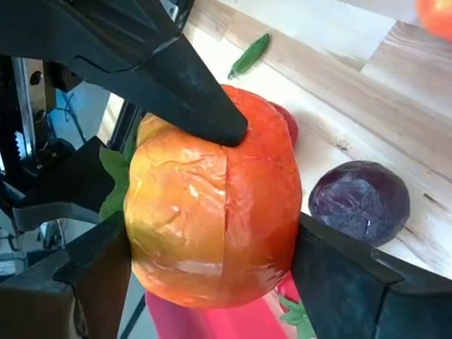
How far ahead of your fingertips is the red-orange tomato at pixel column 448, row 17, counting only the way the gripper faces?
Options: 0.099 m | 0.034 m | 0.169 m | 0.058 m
0.099 m

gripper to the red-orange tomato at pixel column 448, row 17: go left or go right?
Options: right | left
right

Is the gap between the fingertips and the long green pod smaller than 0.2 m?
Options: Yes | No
No

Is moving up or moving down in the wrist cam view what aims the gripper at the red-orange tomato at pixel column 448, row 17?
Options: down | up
up

